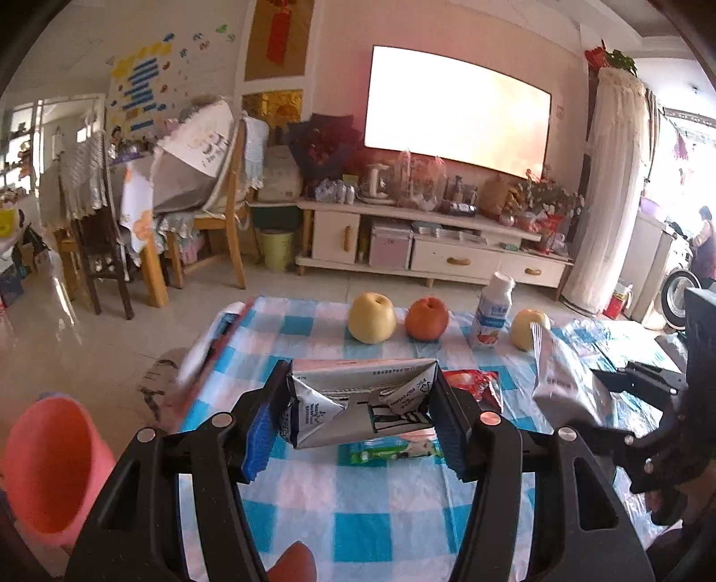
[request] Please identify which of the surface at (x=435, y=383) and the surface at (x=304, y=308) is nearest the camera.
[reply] The surface at (x=435, y=383).
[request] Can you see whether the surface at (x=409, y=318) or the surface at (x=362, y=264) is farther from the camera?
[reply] The surface at (x=362, y=264).
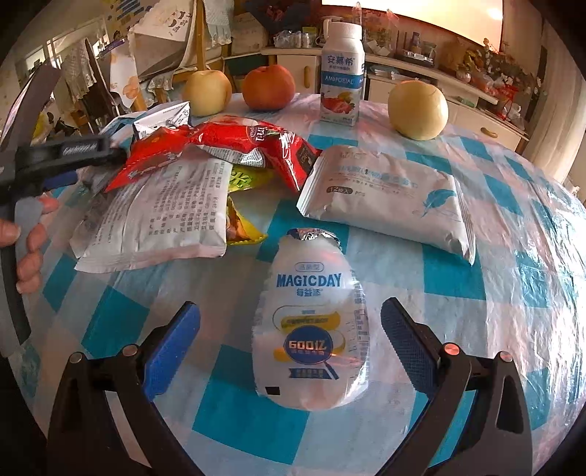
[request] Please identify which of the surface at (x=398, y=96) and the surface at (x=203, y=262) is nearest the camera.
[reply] The surface at (x=203, y=262).
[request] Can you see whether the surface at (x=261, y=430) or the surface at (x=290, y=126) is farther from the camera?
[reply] The surface at (x=290, y=126).
